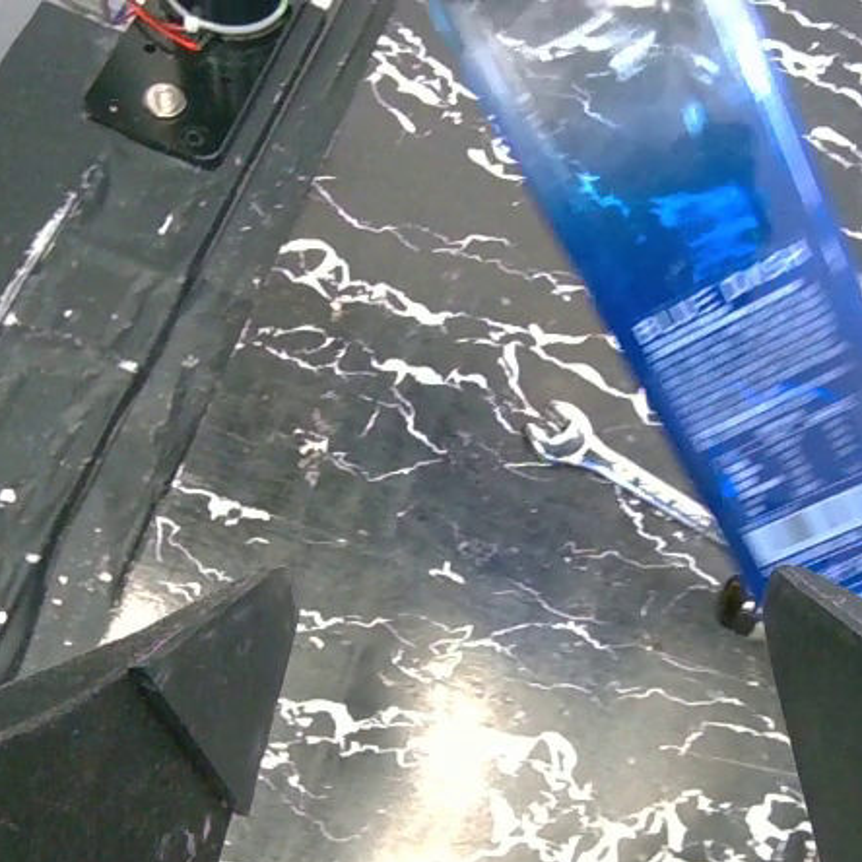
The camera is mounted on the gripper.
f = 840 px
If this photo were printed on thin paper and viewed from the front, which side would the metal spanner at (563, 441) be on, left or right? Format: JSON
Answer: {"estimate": "right"}
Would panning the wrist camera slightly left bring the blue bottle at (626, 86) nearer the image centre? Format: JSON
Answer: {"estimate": "no"}
